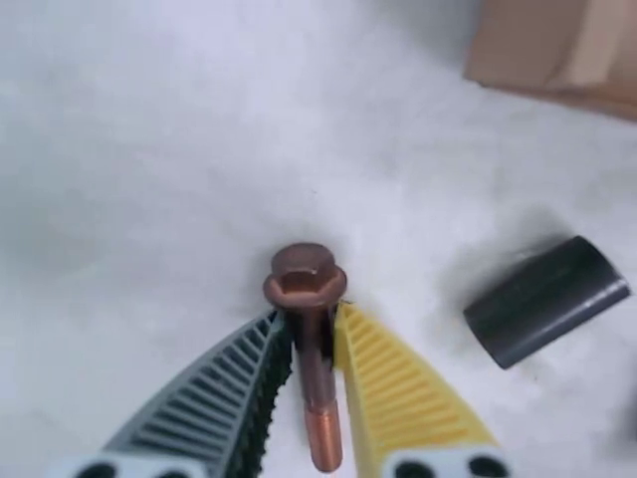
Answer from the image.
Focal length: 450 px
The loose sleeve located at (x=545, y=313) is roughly 20 millimetres across.
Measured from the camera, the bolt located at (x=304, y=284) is 110 millimetres away.
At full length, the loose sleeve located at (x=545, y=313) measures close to 35 millimetres.
